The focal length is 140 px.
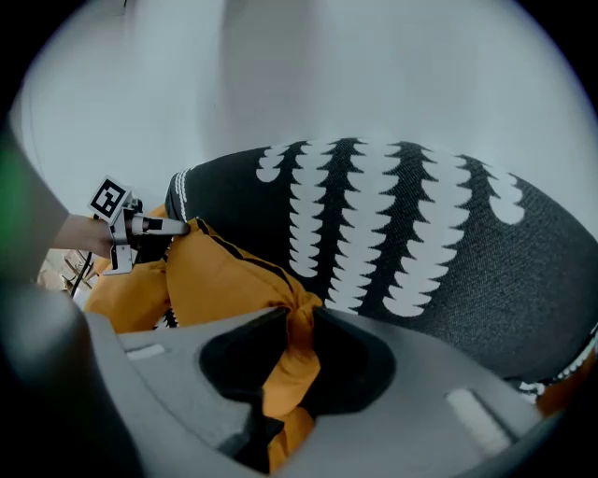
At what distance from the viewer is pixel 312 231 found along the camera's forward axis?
0.538ft

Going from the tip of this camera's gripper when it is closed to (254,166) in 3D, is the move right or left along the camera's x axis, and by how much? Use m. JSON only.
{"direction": "left", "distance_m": 0.061}

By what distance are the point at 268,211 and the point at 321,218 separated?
0.083 meters

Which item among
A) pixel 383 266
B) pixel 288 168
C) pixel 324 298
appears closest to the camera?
pixel 383 266

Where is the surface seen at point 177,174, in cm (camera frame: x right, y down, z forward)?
(-53.8, -28.1, 47.0)

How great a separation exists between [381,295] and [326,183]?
136 mm

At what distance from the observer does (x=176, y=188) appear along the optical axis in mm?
479

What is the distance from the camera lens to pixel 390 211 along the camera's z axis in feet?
0.362

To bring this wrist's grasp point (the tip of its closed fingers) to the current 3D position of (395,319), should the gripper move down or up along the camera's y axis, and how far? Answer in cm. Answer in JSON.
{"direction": "down", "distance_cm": 4.4}

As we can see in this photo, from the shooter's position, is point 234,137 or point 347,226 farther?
point 234,137

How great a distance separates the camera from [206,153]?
0.329 metres

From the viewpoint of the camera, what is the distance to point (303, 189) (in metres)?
0.153

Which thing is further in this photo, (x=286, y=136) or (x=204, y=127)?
(x=204, y=127)

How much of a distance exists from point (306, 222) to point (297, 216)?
1.5 centimetres

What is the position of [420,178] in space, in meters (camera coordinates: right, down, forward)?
(0.099, -0.049, 0.090)

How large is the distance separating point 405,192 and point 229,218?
0.285 meters

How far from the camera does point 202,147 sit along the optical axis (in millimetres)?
324

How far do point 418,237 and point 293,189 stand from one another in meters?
0.137

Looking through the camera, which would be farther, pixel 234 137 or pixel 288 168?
pixel 234 137

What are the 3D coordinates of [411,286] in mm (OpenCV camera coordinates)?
(112, 49, 116)

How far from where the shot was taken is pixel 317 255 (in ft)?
0.563

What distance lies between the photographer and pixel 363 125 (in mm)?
130

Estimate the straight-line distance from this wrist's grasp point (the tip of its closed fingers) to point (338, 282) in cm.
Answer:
8.1

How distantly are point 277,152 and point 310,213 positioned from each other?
0.320 feet

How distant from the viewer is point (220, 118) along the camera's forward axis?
0.227 metres

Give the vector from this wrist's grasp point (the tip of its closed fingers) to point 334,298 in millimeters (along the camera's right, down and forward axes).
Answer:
(52, 28, 71)

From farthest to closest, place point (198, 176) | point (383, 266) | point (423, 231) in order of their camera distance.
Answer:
point (198, 176) > point (383, 266) > point (423, 231)
